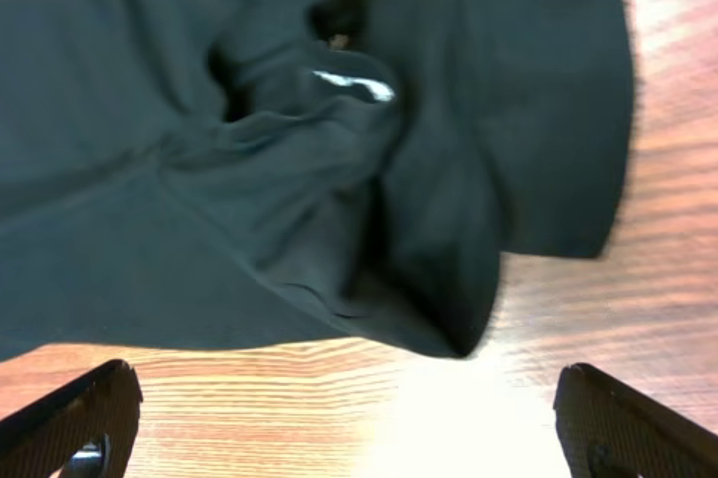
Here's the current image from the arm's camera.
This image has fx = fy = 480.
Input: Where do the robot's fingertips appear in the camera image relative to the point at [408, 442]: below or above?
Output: above
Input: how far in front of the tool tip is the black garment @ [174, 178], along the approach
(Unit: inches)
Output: 7.5 in
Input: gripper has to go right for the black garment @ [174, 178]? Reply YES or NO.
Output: NO
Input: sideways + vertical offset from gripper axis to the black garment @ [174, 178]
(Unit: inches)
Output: left by 4.0 in / down by 1.1 in
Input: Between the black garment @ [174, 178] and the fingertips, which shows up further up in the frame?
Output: the black garment @ [174, 178]
